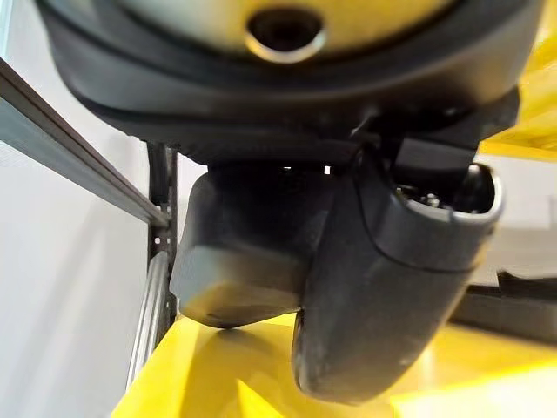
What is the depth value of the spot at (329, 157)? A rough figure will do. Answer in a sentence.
In this image, the depth of the spot at (329, 157) is roughly 7 centimeters.
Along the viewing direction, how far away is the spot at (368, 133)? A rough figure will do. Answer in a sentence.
The z-distance from the camera to the spot at (368, 133) is 6 centimeters.
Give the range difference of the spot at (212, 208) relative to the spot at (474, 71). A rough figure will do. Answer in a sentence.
Relative to the spot at (474, 71), the spot at (212, 208) is further back by 4 centimeters.
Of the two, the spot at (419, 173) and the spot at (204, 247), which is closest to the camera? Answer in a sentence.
Looking at the spot at (419, 173) and the spot at (204, 247), what sits nearer the lens is the spot at (419, 173).
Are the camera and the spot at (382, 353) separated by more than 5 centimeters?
Yes.
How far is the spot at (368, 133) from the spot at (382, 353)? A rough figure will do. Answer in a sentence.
Taking depth into account, the spot at (368, 133) and the spot at (382, 353) are 6 centimeters apart.
